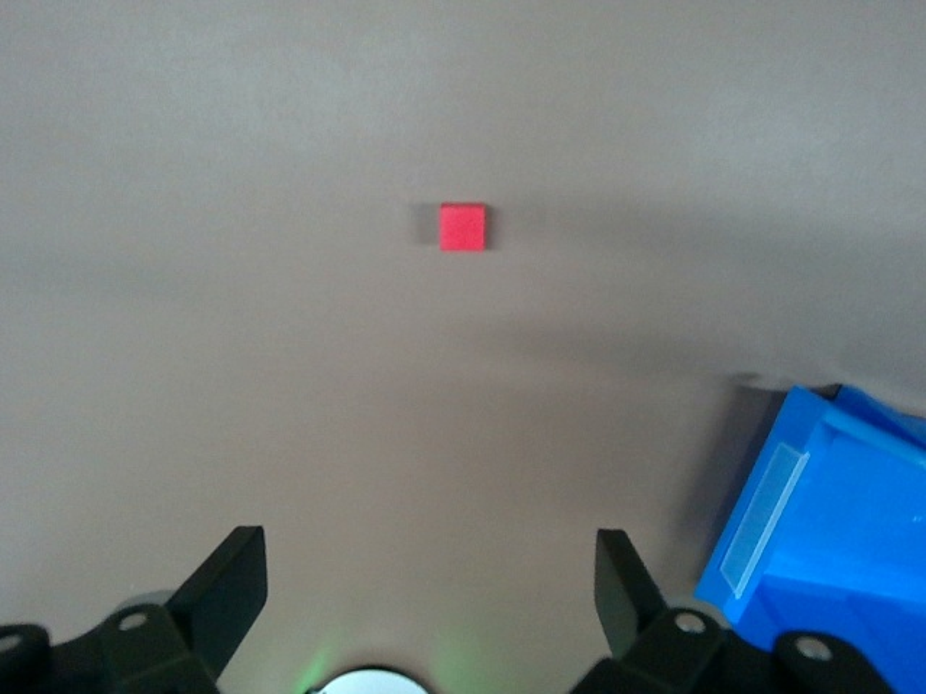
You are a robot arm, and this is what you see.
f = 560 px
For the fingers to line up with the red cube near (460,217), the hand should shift 0.5 cm right.
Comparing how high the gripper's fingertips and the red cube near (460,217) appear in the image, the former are lower.
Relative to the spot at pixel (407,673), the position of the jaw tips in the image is higher.
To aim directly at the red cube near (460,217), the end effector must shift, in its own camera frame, up.
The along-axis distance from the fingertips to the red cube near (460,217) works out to 28.7 cm.
